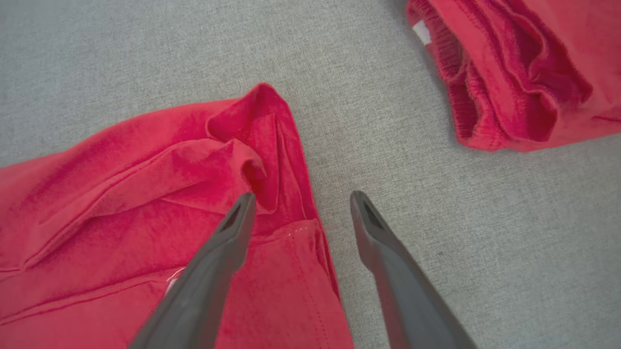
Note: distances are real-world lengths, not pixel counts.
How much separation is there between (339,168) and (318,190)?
0.018m

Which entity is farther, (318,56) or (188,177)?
(318,56)

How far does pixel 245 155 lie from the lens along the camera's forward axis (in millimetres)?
123

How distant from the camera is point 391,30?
0.152m

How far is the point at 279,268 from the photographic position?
0.127m

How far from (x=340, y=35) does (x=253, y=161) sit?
103 mm

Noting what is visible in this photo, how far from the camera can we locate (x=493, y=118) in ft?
0.376

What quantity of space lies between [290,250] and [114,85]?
16.3 centimetres

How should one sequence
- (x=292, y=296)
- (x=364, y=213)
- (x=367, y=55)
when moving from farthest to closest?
(x=367, y=55) → (x=292, y=296) → (x=364, y=213)

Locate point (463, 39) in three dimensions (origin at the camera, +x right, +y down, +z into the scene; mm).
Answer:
(73, -72, 110)

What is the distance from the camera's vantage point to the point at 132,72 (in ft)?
0.519

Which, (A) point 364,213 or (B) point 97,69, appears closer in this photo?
(A) point 364,213

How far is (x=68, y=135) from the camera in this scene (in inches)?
6.02

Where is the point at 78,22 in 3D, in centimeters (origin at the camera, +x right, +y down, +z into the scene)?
(-18.2, -13.3, 17.6)

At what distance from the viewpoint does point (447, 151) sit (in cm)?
13.8

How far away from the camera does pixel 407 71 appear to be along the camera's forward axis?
0.146m

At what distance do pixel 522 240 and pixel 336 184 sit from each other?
109mm

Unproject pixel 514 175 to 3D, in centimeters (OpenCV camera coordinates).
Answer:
(11.8, -1.0, 13.5)

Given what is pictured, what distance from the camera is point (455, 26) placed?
0.367 feet

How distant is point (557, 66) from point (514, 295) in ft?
0.384

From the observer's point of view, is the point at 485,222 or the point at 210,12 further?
the point at 210,12

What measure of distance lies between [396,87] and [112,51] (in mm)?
198

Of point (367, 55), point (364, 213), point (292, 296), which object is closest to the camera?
point (364, 213)
